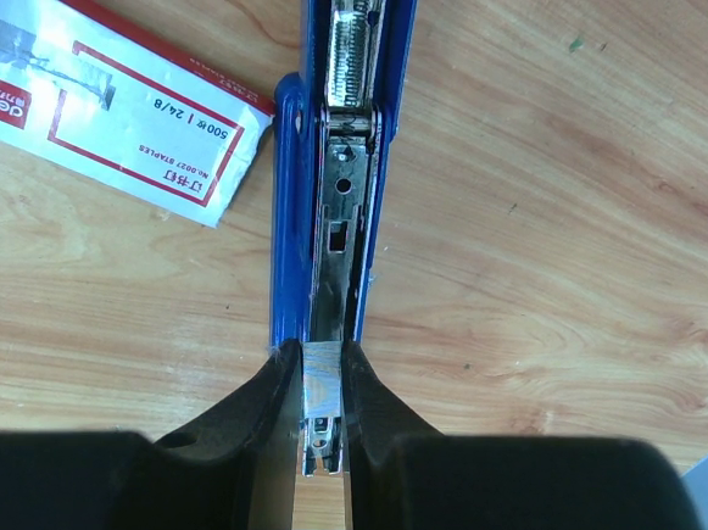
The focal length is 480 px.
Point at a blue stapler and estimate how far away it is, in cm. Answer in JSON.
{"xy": [339, 106], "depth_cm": 11.3}
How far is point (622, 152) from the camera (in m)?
0.165
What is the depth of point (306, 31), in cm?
10.8
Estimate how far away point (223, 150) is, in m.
0.129
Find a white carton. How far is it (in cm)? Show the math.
Location: (60, 79)
Edges: (75, 169), (135, 25)
Apparent size = √((135 − 75)² + (169 − 25)²) = 156 px
Real size ≈ 4.0 cm
Depth = focal length × real size ÷ apparent size = 480 × 4.0 ÷ 156 = 12.3 cm
